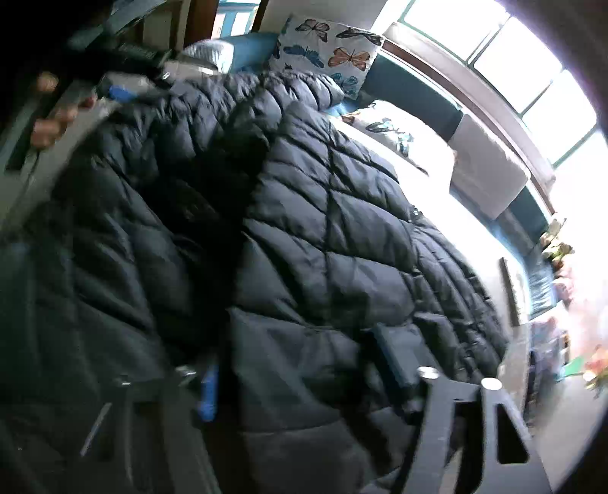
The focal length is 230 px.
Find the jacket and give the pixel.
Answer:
(342, 227)

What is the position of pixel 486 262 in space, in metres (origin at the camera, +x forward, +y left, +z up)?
(0.395, -0.399, -0.002)

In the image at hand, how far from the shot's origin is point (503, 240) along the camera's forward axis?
43.75 inches

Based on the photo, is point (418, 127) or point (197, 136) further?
point (418, 127)

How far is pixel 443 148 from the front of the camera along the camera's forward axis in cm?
101.2

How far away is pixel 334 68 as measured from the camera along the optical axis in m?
1.07

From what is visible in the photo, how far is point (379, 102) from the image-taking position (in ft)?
3.54

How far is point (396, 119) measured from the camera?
3.224 feet

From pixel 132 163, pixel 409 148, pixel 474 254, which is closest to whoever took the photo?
pixel 132 163

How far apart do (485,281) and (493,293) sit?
3.7cm

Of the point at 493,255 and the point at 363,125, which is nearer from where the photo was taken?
the point at 493,255

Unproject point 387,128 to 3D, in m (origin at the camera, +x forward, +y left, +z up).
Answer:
(0.927, -0.395, 0.635)

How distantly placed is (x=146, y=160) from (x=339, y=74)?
1440mm

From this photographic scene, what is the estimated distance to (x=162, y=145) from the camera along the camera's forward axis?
0.655ft

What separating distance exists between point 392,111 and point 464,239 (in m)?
1.02

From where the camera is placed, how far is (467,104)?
1091 millimetres

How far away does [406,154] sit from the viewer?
897 mm

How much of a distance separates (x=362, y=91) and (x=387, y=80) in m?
0.19
